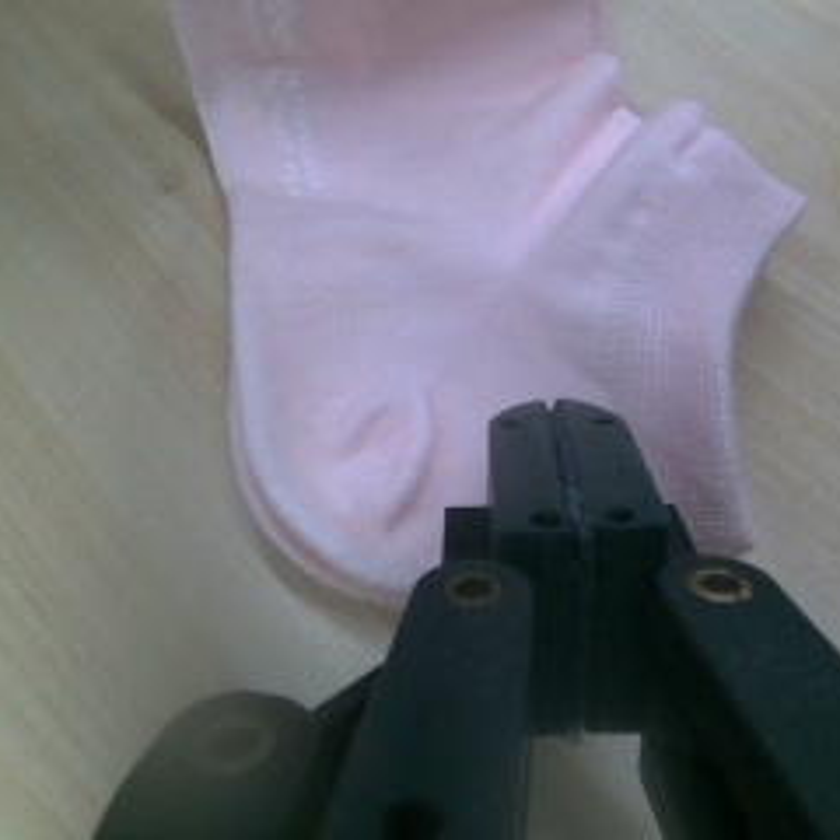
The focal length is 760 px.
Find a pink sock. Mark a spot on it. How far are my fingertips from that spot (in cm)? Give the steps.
Where the fingertips would meet: pixel (544, 478), depth ~ 11.2 cm
Pink sock: pixel (498, 243), depth ~ 13.3 cm
Ahead = object depth - fingertip depth = 13.3 - 11.2 = 2.1 cm
Right of the fingertips ~ -0.6 cm
Down from the fingertips ~ -4.0 cm
Total distance = sqrt(ahead**2 + right**2 + down**2) = sqrt(2.1**2 + (-0.6)**2 + (-4.0)**2) = 4.6 cm
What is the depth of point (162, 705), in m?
0.102
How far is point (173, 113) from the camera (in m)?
0.157
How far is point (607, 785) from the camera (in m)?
0.095
